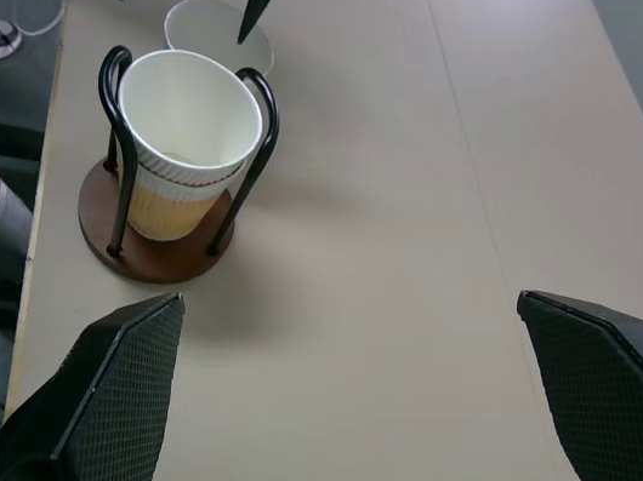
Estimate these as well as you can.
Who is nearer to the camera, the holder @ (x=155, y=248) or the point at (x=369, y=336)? holder @ (x=155, y=248)
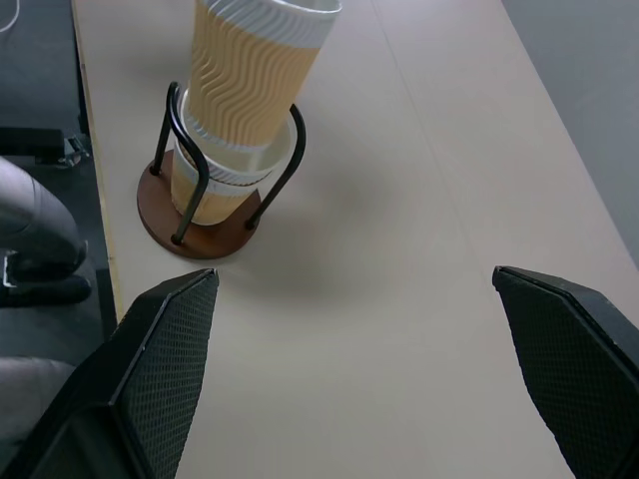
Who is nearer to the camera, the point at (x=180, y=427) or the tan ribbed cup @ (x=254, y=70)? point at (x=180, y=427)
